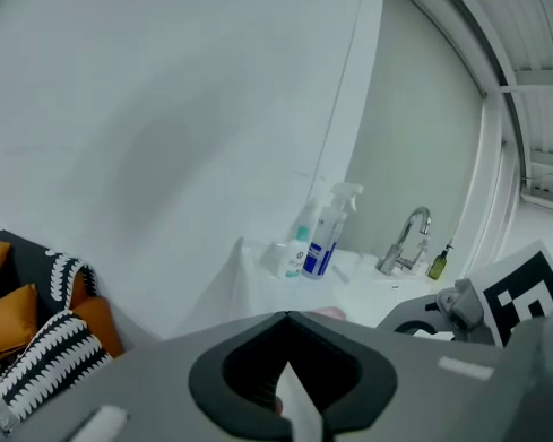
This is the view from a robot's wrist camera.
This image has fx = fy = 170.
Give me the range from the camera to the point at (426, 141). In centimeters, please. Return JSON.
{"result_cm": 71.9}
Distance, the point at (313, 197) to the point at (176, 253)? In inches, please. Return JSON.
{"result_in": 15.6}
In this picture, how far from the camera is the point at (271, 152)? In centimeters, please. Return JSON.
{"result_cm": 40.6}
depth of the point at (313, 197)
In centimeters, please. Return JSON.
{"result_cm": 45.8}
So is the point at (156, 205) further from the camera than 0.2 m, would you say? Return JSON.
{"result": true}
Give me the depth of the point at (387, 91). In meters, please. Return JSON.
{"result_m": 0.585}
